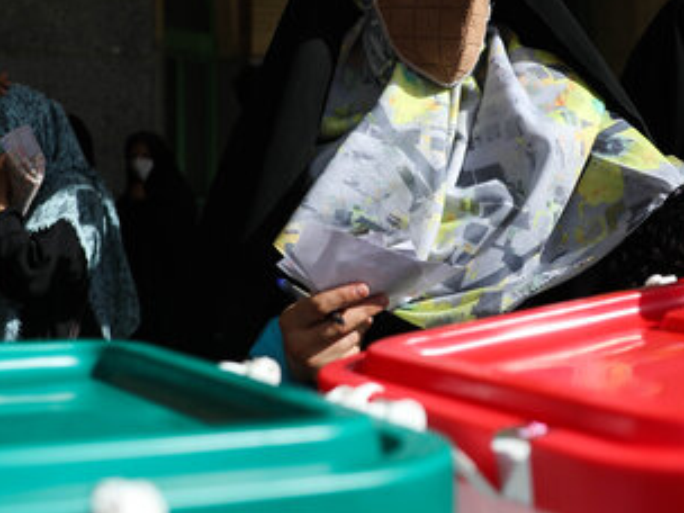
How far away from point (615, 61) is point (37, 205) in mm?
10102

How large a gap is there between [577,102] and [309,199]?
385 mm

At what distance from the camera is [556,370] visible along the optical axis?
88 centimetres

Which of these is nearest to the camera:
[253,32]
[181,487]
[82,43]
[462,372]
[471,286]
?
[181,487]

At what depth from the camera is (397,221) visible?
1473mm

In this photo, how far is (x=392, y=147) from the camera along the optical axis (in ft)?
4.90

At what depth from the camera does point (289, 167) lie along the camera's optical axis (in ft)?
4.97

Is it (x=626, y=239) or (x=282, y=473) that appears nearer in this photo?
(x=282, y=473)

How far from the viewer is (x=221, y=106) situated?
9.15 metres

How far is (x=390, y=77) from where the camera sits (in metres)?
1.60

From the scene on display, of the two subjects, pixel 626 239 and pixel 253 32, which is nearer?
pixel 626 239

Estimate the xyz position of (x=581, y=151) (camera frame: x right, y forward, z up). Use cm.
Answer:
(30, 153, 13)

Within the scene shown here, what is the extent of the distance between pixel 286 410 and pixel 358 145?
33.2 inches

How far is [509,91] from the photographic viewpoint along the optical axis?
61.9 inches

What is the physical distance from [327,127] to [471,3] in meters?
0.25

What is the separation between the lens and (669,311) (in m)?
1.07

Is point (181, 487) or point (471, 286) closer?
point (181, 487)

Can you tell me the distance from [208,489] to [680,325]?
0.60 m

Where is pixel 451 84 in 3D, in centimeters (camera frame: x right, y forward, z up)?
(14, 157, 22)

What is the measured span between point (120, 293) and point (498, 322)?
120 inches

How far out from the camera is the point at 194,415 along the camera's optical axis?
77 centimetres

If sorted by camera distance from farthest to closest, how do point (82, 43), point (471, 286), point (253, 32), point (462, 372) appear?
point (253, 32)
point (82, 43)
point (471, 286)
point (462, 372)

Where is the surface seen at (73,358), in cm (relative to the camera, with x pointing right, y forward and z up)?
(-21, 94, -8)
